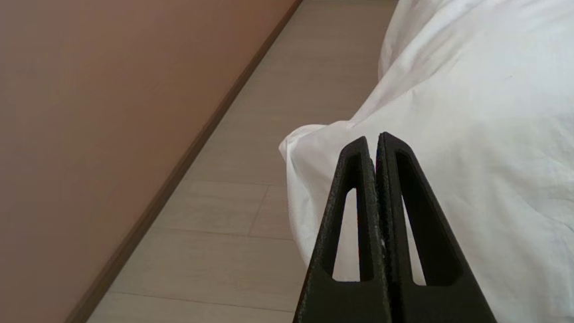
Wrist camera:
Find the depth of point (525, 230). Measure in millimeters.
around 436 mm
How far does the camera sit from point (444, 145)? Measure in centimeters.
around 44.7 cm
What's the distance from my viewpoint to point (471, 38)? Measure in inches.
around 19.6 in
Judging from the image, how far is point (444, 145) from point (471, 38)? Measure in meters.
around 0.148 m
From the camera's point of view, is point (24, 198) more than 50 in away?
nope
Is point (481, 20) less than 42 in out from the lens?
yep
